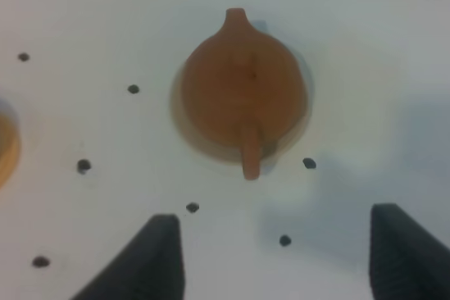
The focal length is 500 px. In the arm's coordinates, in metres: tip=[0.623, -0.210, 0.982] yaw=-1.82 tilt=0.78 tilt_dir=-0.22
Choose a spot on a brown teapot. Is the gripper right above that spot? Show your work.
Brown teapot: at (243, 88)
Where the gripper would land: (254, 282)
Gap right in the picture ≈ -0.008 m
Gap up in the picture ≈ 0.132 m
Picture right, in the arm's axes = (cos(yaw), sin(yaw)) = (cos(-1.82), sin(-1.82)) = (-0.247, -0.969)
Picture up, in the arm's axes = (-sin(yaw), cos(yaw)) = (0.969, -0.247)
Move = gap right * picture right + gap up * picture up = -0.008 * (-0.247, -0.969) + 0.132 * (0.969, -0.247) = (0.130, -0.025) m
Target = tip + move = (0.623, -0.210) + (0.130, -0.025) = (0.753, -0.235) m
Distance to move = sqrt(0.130^2 + (-0.025)^2) = 0.132 m
Lined up (within 0.02 m)? 0.132 >= 0.02, so no
